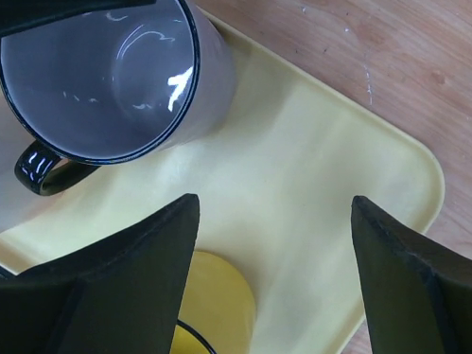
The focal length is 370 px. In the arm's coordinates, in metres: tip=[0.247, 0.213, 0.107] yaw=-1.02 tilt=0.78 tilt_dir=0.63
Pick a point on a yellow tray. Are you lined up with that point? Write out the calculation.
Yellow tray: at (276, 178)
Going straight down, the gripper lands at: (290, 173)
Offset right in the image ≈ -0.009 m
Offset up in the image ≈ -0.004 m
Image right, in the arm's axes = (cos(yaw), sin(yaw)) = (cos(-1.02), sin(-1.02)) = (0.523, -0.852)
Image up, in the arm's axes = (-sin(yaw), cos(yaw)) = (0.852, 0.523)
Move = offset right × image right + offset up × image up = -0.009 × (0.523, -0.852) + (-0.004) × (0.852, 0.523) = (-0.008, 0.006) m
New position = tip + move = (0.247, 0.213) + (-0.008, 0.006) = (0.239, 0.219) m
Length of the move = √((-0.008)² + 0.006²) = 0.010 m
Lined up (within 0.02 m)? 0.010 < 0.02, so yes
